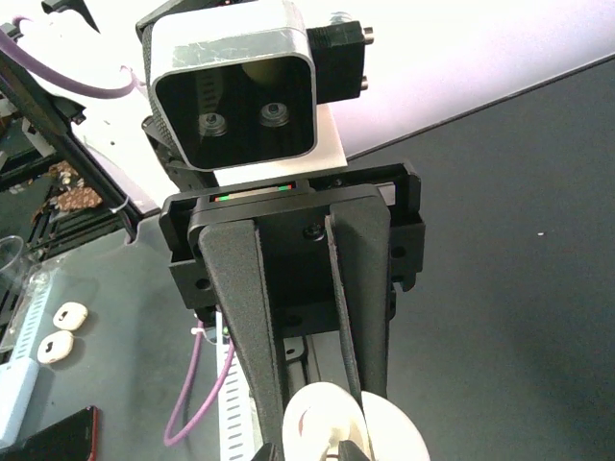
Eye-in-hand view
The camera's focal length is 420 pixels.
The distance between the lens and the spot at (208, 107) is 11.0 cm.
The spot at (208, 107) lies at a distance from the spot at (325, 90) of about 4.0 cm.
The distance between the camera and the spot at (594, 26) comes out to 71.9 cm.
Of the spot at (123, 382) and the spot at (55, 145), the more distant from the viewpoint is the spot at (55, 145).
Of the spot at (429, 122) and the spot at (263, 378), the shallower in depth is the spot at (263, 378).
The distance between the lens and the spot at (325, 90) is 13.1 cm.
